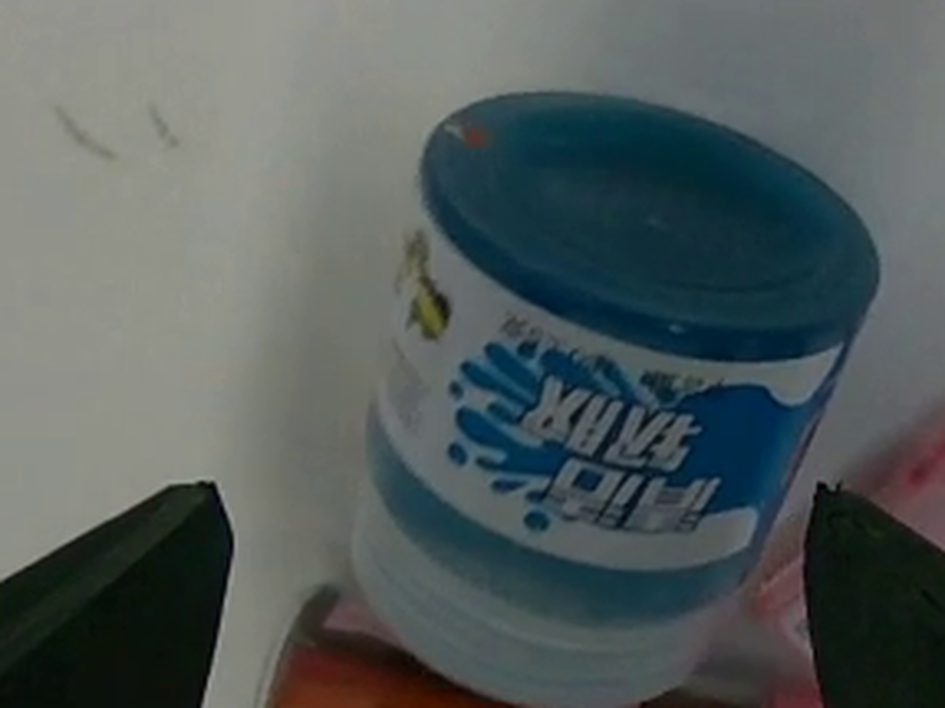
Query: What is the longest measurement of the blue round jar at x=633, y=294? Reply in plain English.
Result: Probably 3.5 inches.
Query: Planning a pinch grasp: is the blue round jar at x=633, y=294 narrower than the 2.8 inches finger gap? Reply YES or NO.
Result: YES
